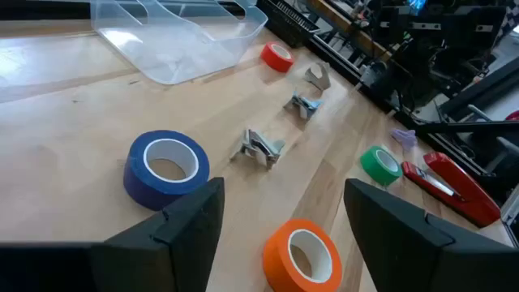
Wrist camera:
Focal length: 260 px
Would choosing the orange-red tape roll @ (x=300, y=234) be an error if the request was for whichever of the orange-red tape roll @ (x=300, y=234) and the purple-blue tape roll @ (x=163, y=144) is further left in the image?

yes

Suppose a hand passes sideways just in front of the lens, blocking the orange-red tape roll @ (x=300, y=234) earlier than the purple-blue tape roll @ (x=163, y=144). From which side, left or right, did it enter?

right

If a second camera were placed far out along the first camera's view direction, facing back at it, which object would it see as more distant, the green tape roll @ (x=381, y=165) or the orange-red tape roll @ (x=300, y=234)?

the orange-red tape roll

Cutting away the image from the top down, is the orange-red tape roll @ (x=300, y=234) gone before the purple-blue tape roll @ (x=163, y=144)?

no

